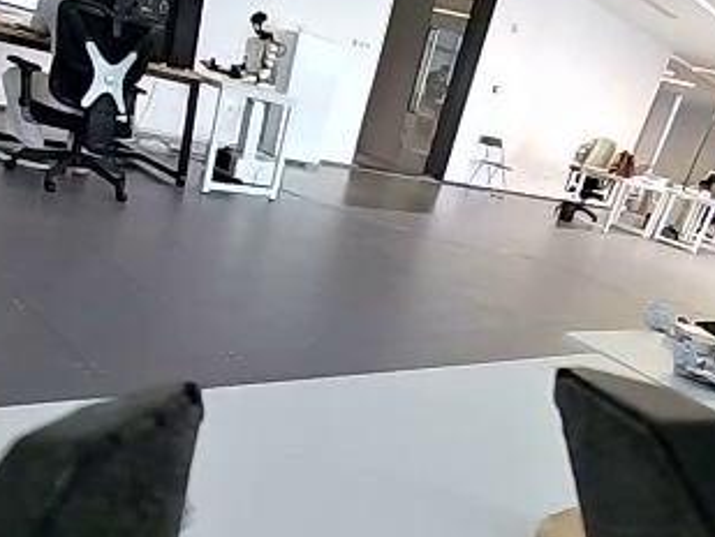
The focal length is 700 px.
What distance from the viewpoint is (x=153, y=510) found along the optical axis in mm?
78

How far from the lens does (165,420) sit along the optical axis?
0.084 m

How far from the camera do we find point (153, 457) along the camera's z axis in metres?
0.079

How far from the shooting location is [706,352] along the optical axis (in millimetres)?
951

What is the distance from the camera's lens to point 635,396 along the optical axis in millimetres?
80

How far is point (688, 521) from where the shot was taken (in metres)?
0.061

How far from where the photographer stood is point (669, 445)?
0.067 meters
